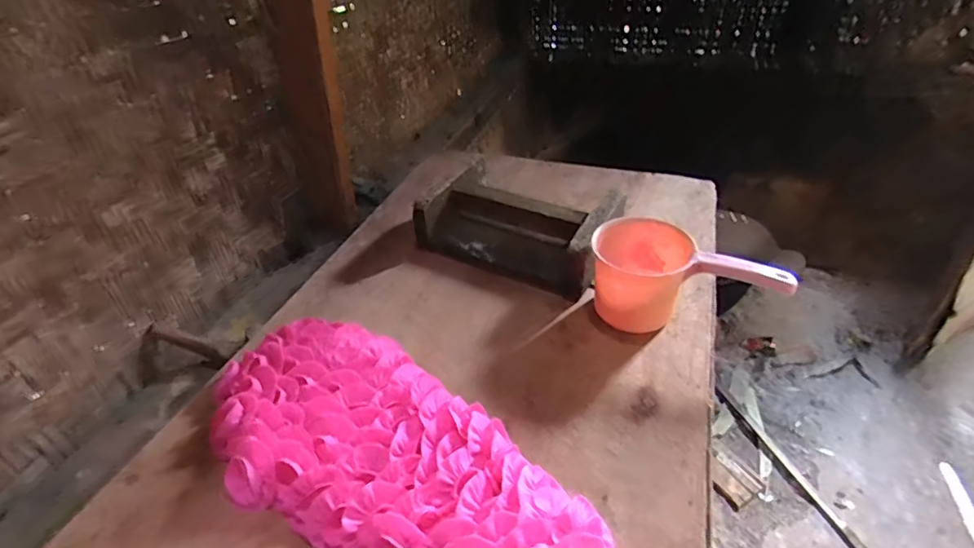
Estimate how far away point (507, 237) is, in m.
0.858
